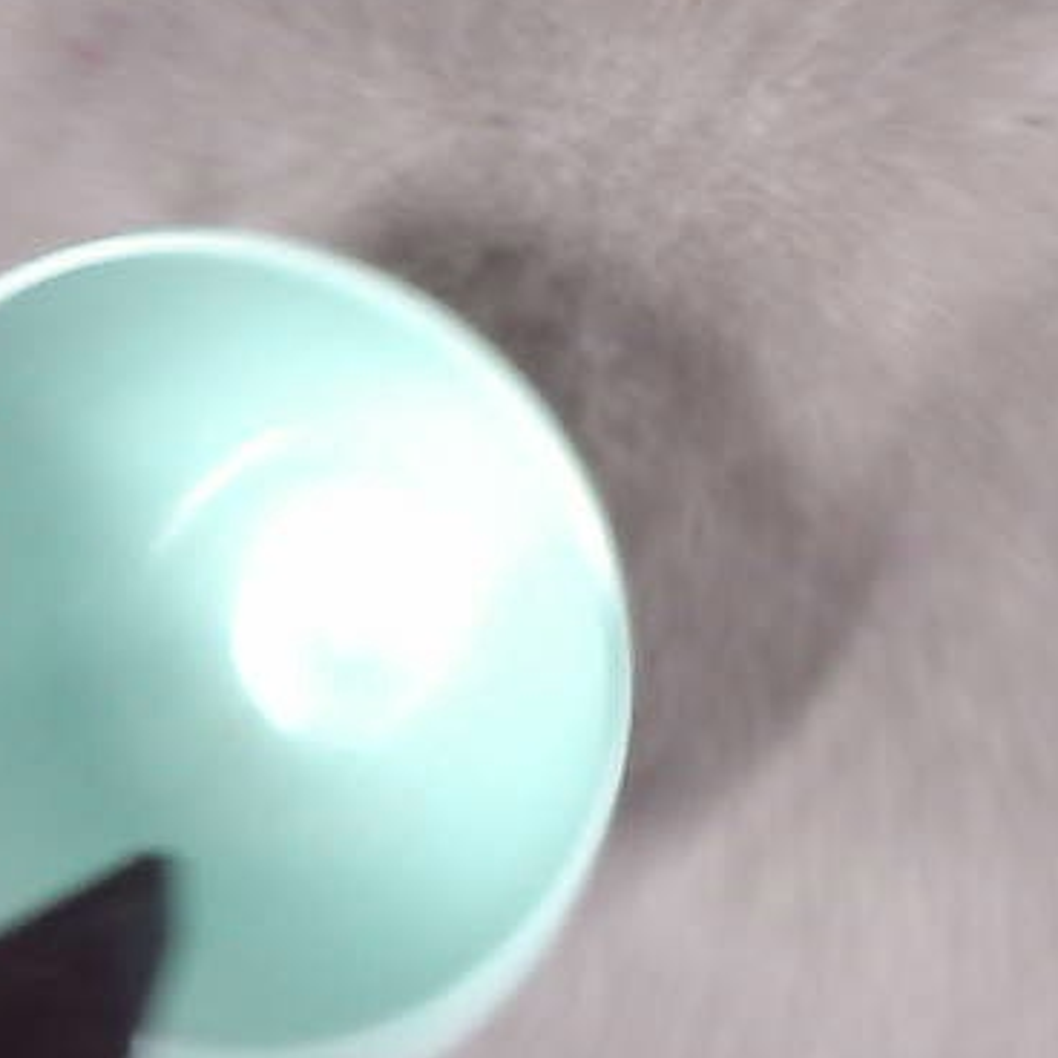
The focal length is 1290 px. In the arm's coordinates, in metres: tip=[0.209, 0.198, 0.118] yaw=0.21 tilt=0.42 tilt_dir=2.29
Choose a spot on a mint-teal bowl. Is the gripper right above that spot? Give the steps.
Mint-teal bowl: at (10, 467)
Where the gripper would land: (757, 751)
Error right in the image ≈ -0.108 m
Error up in the image ≈ 0.045 m
Image right, in the arm's axes = (cos(yaw), sin(yaw)) = (cos(0.21), sin(0.21)) = (0.978, 0.208)
Image up, in the arm's axes = (-sin(yaw), cos(yaw)) = (-0.208, 0.978)
Move = error right · image right + error up · image up = -0.108 · (0.978, 0.208) + 0.045 · (-0.208, 0.978) = (-0.115, 0.022) m
New position = tip + move = (0.209, 0.198) + (-0.115, 0.022) = (0.094, 0.220) m
Length of the move = √((-0.115)² + 0.022²) = 0.117 m
Lined up (within 0.02 m)? 0.117 ≥ 0.02, so no
